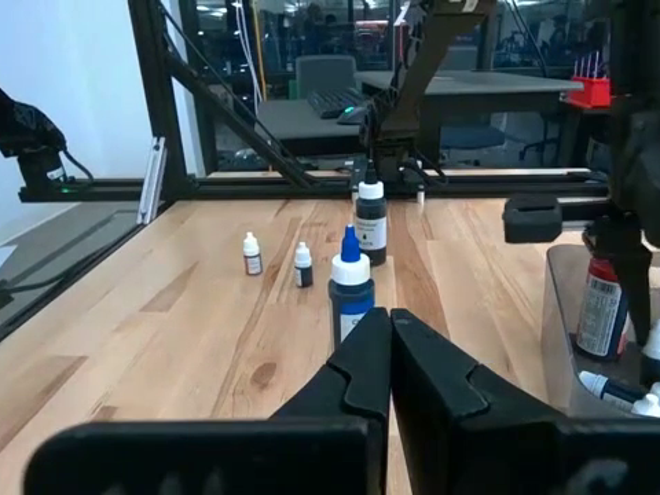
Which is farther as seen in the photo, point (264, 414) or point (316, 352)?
point (316, 352)

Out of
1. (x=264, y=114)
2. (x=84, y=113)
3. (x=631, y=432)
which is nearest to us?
(x=631, y=432)

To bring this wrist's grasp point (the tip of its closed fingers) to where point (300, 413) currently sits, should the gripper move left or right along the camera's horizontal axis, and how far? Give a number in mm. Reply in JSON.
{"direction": "left", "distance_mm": 19}

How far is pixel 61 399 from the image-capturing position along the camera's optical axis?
0.34 m

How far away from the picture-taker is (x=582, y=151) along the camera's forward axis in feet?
8.66

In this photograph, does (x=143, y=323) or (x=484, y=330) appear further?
(x=143, y=323)

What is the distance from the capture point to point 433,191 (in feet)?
2.46

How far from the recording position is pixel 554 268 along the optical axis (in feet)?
1.17

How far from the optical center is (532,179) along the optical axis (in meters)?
0.77

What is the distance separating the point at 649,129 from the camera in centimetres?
22.6

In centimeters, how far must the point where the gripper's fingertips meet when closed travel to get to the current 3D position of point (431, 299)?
35.3

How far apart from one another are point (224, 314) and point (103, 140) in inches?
141.68

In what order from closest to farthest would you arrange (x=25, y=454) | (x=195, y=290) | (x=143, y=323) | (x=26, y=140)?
(x=25, y=454) < (x=143, y=323) < (x=195, y=290) < (x=26, y=140)

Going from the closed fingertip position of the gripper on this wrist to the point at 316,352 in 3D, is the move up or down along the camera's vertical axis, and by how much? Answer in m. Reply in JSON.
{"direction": "down", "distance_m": 0.070}

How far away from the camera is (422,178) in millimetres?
751

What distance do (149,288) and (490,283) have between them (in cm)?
37.1

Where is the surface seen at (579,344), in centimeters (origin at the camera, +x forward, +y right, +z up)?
(35.3, 20.3, -7.9)

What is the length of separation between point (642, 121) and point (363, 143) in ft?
1.71

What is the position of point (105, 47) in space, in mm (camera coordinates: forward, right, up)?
(3330, -1650, 1471)

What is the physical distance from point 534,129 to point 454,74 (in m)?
2.03

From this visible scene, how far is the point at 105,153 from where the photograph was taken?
138.60 inches

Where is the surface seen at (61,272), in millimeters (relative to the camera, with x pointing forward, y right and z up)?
(535, -316, -30)

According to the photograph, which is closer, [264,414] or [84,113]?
[264,414]

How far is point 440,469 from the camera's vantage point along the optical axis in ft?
0.21

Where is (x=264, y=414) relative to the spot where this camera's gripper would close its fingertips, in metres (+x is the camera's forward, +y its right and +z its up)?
(0.208, -0.061, -0.099)

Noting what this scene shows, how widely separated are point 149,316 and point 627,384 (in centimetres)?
40.6

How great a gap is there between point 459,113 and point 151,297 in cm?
83.3
